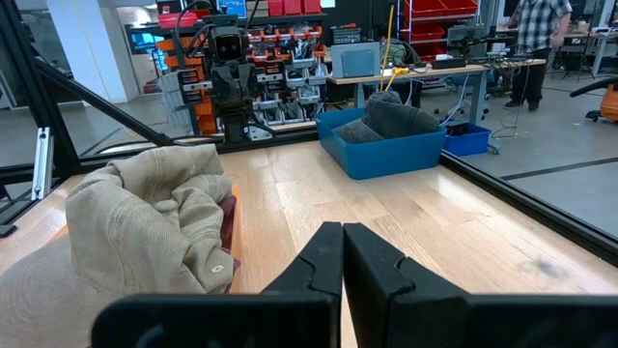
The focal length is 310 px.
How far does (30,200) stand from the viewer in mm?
560

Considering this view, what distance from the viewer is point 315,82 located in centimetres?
218.1

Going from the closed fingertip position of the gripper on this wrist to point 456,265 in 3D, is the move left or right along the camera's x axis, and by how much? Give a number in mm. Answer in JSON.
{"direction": "right", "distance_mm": 143}

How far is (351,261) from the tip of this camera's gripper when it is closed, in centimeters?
2.3

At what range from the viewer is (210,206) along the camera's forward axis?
10.54 inches

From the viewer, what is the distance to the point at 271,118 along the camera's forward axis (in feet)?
7.665

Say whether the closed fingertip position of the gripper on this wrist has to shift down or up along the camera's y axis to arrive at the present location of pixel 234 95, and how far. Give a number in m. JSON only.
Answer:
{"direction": "up", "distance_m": 0.155}

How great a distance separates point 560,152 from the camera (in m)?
2.596

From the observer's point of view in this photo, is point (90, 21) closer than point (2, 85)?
Yes

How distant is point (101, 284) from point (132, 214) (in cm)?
5.9

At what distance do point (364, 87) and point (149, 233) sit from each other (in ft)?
8.543

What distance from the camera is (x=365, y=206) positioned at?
457 mm

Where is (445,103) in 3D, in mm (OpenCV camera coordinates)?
(1647, -893, 3812)

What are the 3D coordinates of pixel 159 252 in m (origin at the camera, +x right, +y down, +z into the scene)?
(-0.088, 0.044, 0.180)

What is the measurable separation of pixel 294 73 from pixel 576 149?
8.072 feet

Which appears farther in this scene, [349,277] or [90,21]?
[90,21]

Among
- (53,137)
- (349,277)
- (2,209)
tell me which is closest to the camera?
(349,277)

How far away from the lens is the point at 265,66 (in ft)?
6.941

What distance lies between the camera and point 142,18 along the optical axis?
4.625 meters

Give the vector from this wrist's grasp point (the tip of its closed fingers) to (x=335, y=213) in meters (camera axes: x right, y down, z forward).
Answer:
(0.024, 0.033, 0.337)

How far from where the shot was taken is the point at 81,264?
21.4 cm

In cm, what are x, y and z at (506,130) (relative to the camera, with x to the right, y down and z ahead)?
(199.1, -47.8, 316.2)

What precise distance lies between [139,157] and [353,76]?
2145 millimetres

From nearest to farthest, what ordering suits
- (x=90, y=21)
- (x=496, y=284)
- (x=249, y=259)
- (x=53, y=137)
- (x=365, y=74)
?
(x=496, y=284) < (x=249, y=259) < (x=53, y=137) < (x=365, y=74) < (x=90, y=21)

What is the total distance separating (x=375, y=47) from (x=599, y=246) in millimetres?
2137

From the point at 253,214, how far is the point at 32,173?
0.545 m
